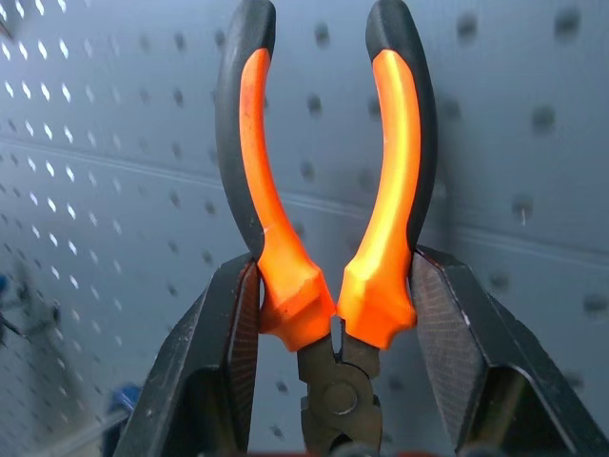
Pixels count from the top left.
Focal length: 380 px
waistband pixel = not found
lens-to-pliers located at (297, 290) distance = 8.7cm
